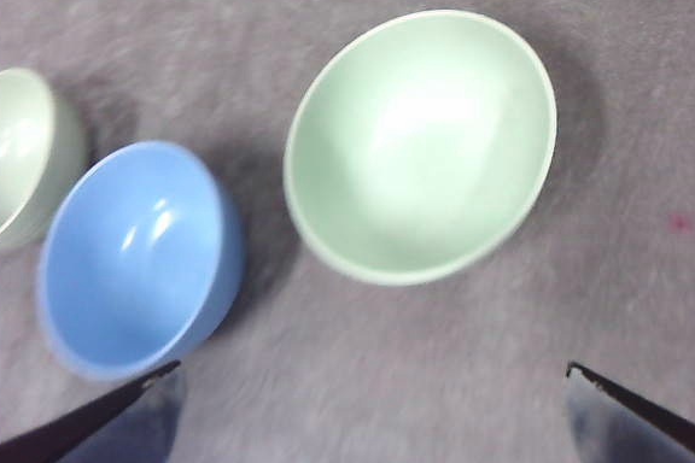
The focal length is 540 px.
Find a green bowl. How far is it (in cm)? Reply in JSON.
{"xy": [419, 146], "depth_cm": 31.7}
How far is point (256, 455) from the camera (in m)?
0.318
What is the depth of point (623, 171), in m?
0.274
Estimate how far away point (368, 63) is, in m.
0.290
